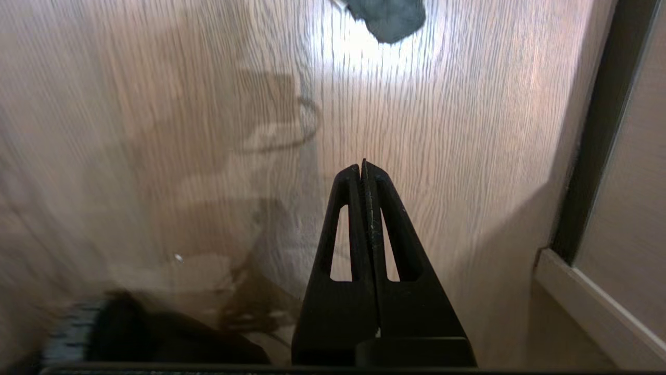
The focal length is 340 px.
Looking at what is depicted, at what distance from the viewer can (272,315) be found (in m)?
0.570

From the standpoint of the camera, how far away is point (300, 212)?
49.8 centimetres

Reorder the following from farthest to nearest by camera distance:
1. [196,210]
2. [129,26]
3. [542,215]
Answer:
[542,215] > [196,210] > [129,26]

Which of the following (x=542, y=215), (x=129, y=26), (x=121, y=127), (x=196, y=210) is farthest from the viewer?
(x=542, y=215)

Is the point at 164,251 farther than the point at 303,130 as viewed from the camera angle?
Yes

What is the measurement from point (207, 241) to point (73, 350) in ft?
0.676

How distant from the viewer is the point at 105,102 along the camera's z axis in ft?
1.368

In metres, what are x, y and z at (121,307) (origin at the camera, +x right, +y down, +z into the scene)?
(-0.318, 0.185, 0.496)

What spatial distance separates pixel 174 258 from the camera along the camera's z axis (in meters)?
0.512

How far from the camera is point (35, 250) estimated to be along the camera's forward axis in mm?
489

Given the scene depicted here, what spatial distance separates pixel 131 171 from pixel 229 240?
16.5 centimetres

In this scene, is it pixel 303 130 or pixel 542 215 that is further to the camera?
pixel 542 215

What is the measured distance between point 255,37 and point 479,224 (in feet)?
1.397

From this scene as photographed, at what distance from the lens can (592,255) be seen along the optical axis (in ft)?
1.524

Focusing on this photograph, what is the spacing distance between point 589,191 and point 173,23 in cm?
59.1

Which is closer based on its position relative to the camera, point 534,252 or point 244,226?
point 244,226

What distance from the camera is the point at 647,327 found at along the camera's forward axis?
0.389m

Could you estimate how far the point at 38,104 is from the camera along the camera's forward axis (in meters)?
0.412

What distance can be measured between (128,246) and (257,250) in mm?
190

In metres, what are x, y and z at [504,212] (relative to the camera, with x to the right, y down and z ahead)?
(0.272, 0.044, 0.527)

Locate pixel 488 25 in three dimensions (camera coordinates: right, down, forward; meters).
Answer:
(0.197, -0.201, 0.421)

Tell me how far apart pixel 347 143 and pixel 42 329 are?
588 mm

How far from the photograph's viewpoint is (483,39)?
42.7 centimetres
